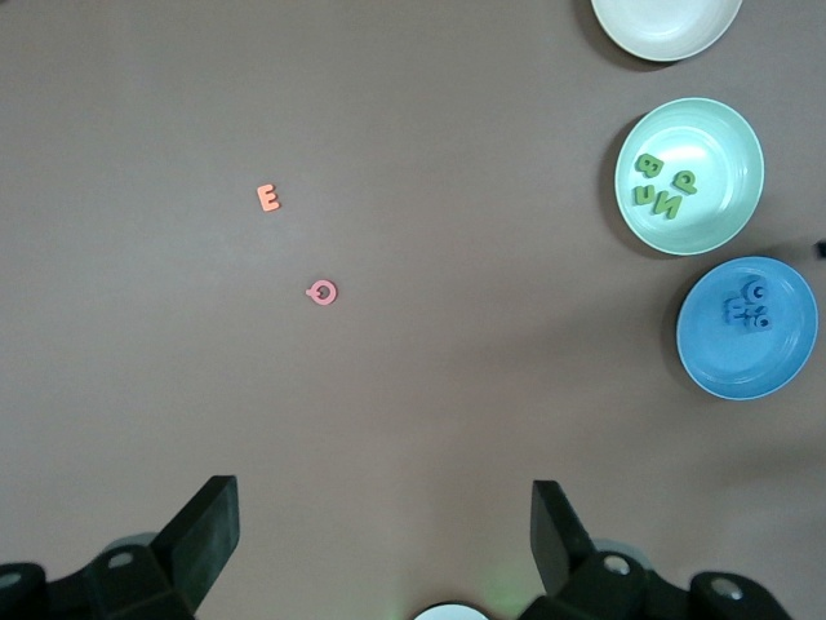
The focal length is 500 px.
1. Determine whether the mint green plate is narrower than 4 inches.
no
2. how far away is the mint green plate from the camera in this shot
26.0 inches
